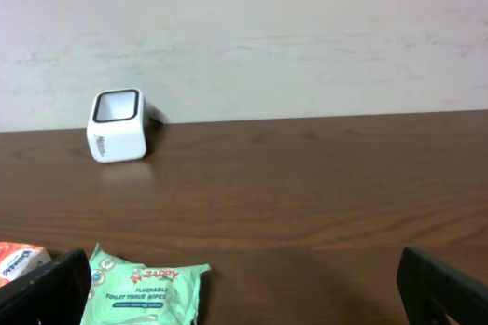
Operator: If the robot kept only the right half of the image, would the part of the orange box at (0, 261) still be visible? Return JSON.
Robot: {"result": "no"}
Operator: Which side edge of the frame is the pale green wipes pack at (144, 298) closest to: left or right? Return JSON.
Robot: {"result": "left"}
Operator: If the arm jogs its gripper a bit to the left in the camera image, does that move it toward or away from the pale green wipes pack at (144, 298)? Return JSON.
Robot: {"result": "toward"}
